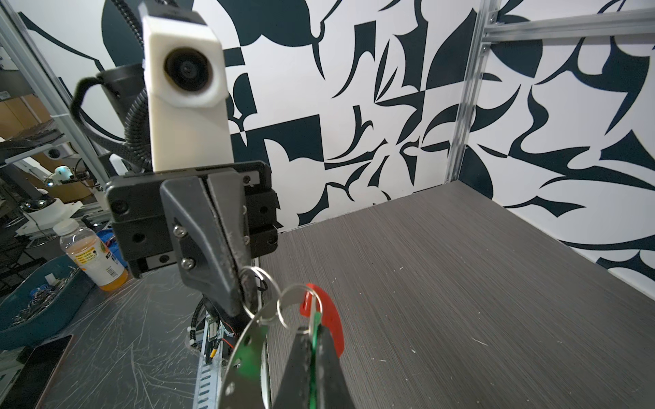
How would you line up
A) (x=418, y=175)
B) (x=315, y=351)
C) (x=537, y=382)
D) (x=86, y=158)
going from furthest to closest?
(x=418, y=175)
(x=86, y=158)
(x=537, y=382)
(x=315, y=351)

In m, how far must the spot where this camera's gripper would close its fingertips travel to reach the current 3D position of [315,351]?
0.014

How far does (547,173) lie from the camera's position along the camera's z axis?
56.7 centimetres

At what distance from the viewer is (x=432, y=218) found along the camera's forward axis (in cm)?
66.8

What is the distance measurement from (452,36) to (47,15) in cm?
90.0

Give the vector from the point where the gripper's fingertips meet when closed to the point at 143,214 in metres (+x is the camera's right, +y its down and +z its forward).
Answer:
(-0.095, -0.047, 0.037)

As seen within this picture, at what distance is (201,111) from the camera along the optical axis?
0.135 meters

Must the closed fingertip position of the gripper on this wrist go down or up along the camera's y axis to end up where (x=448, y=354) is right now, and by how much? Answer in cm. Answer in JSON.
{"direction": "down", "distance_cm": 18.9}

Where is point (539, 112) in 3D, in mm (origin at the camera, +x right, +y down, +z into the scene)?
(550, -213, 554)

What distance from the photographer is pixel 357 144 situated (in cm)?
71.2

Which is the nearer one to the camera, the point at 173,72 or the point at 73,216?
the point at 173,72

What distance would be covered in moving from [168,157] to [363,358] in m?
0.430

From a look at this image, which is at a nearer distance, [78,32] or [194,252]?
[194,252]

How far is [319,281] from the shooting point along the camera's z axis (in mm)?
554

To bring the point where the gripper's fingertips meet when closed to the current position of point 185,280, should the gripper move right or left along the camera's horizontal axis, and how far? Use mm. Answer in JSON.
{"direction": "left", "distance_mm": 80}

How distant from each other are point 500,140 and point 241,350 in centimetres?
83.7

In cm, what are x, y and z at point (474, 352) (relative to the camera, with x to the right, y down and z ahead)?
(27.9, 23.5, 39.3)

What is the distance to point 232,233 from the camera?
11.3 centimetres

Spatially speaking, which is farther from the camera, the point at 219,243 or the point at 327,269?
the point at 327,269

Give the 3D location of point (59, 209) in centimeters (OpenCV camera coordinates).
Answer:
(-102.8, 0.7, 93.0)

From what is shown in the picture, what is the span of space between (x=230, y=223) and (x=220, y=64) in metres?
0.074

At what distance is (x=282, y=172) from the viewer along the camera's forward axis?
693 millimetres

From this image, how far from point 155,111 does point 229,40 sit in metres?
0.492

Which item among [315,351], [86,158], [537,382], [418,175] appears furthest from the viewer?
[418,175]

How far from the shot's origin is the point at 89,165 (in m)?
0.538

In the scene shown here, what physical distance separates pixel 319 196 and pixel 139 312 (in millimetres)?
558

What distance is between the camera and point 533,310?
43.3 cm
